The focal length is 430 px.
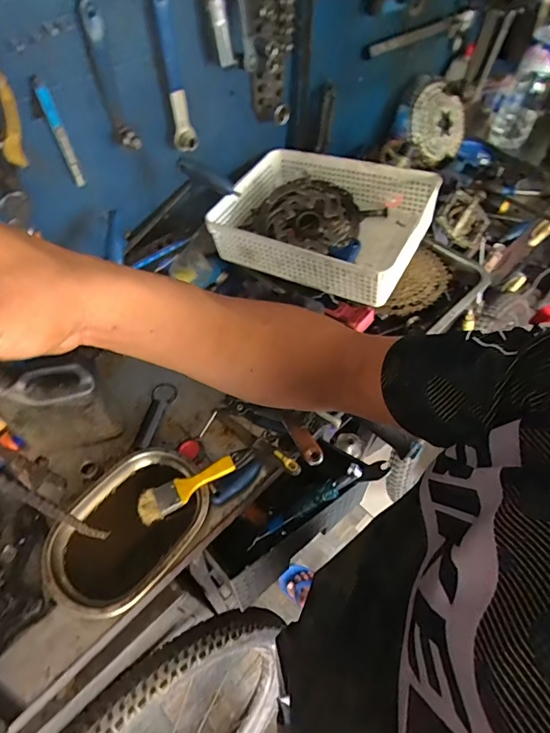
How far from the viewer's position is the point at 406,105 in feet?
3.283

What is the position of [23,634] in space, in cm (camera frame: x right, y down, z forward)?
(-30.0, 31.9, 51.2)

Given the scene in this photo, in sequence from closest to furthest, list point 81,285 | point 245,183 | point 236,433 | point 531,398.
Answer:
point 81,285, point 531,398, point 236,433, point 245,183

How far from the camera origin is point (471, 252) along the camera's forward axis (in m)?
0.876

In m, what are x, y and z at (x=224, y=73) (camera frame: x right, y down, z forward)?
(-0.074, -0.430, 0.633)

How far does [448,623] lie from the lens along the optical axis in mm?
204

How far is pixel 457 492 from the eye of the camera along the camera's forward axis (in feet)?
0.842

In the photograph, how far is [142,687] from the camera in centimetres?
65.9

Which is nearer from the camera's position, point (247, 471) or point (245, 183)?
point (247, 471)

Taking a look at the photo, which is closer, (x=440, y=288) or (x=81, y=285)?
(x=81, y=285)

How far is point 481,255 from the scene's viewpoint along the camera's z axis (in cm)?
83.0

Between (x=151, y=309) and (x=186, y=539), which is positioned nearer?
(x=151, y=309)

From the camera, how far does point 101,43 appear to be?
0.522 meters

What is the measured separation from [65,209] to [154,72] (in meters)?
0.219

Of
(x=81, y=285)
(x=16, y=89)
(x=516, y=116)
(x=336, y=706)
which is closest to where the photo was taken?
(x=81, y=285)

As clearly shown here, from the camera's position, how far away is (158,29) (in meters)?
0.544

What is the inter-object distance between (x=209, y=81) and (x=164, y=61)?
0.074 metres

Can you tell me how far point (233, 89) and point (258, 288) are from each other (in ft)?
0.983

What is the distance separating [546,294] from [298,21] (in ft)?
5.642

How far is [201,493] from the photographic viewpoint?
0.600 meters

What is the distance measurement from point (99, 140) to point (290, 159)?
361 millimetres

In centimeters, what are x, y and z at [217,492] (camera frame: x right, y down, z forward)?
(-8.0, 17.6, 60.2)

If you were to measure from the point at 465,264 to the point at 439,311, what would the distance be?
118 millimetres
